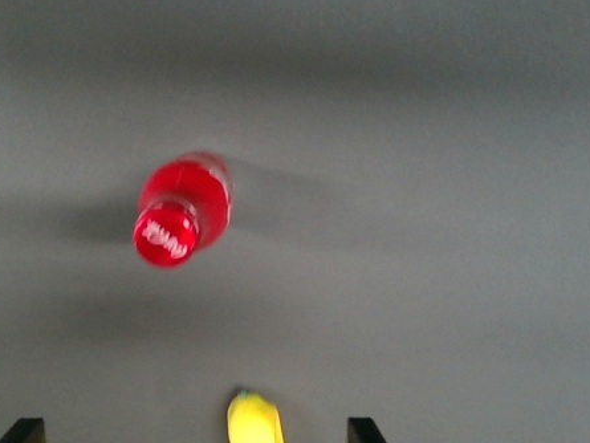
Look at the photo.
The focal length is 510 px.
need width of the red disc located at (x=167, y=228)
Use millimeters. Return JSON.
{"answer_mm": 26}

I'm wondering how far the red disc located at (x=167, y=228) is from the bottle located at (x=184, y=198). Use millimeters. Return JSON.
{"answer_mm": 22}

